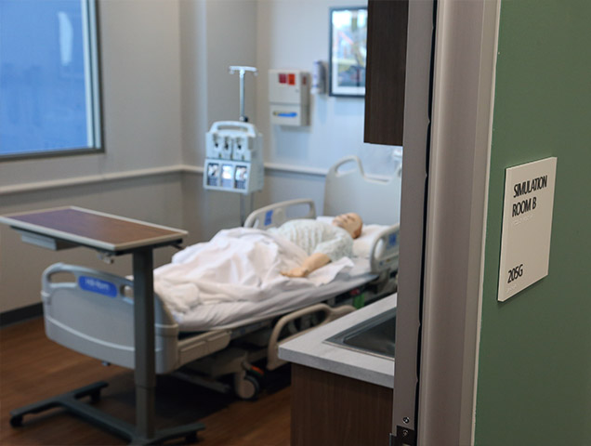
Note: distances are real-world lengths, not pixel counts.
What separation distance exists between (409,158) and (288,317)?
2.59m

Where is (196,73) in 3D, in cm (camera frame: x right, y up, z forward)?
(-75, 113, 530)

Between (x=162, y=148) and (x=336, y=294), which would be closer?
(x=336, y=294)

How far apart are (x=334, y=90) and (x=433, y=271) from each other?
13.5 feet

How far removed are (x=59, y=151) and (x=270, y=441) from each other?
2564 millimetres

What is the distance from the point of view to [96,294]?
3.17m

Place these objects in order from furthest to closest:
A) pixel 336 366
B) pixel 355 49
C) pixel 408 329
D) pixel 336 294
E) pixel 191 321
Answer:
pixel 355 49, pixel 336 294, pixel 191 321, pixel 336 366, pixel 408 329

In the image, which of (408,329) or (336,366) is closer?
(408,329)

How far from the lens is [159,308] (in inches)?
118

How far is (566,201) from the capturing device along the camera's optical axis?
4.30ft

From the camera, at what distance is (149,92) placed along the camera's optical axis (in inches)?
205

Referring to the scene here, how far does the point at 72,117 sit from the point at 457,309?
4.27 meters

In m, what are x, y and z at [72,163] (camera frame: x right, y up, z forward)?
(-1.50, 0.40, 4.73)

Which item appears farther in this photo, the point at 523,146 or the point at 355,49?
the point at 355,49

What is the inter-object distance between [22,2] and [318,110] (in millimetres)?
2089

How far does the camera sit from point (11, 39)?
4.38 meters

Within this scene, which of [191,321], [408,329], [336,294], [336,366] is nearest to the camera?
[408,329]

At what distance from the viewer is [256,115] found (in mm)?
5527

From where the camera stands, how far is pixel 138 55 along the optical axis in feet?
16.7

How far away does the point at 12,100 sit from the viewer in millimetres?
4445

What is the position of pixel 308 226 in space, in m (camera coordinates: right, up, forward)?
(0.08, -0.02, 4.16)

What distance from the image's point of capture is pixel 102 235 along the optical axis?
285 cm

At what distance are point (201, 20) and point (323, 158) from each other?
4.44 ft
